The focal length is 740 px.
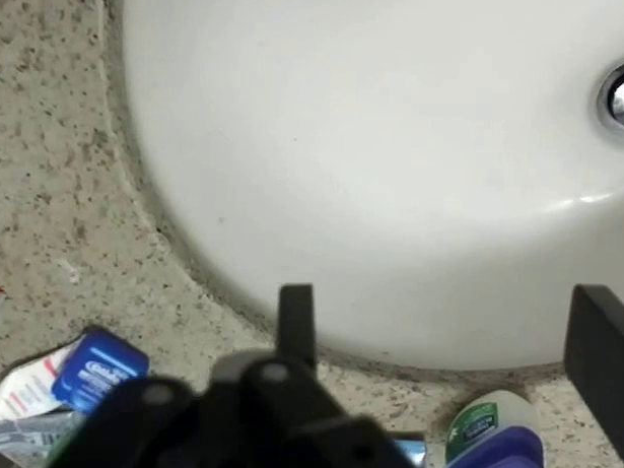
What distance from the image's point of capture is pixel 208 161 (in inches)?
15.04

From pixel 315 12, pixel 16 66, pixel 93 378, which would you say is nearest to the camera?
pixel 16 66

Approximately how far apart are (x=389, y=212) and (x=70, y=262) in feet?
0.590

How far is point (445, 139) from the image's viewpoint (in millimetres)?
427

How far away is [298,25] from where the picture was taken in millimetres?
373

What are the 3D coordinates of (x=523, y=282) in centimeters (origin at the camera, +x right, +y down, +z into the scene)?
(11.8, 2.7, 42.0)

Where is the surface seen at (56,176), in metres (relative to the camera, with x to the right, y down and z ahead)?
(-0.127, -0.029, 0.367)

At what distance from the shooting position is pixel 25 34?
0.330m

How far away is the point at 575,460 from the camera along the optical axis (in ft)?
1.363

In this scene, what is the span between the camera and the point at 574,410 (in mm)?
396

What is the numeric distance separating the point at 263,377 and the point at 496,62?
0.328m

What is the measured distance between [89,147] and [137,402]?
26.5 cm

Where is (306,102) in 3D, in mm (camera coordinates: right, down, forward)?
(-3, -71, 399)

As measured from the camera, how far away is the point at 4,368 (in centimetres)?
44.3

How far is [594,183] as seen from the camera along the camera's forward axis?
0.433 metres

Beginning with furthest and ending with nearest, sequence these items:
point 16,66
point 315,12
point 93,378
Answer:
point 93,378
point 315,12
point 16,66

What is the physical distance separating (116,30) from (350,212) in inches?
6.59

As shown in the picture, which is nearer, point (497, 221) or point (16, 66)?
point (16, 66)

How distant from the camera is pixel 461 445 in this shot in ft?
1.236

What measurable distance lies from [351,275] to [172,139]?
0.423 ft

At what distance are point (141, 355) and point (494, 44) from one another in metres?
0.259

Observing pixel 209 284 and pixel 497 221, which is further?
pixel 497 221

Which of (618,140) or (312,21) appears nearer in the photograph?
(312,21)
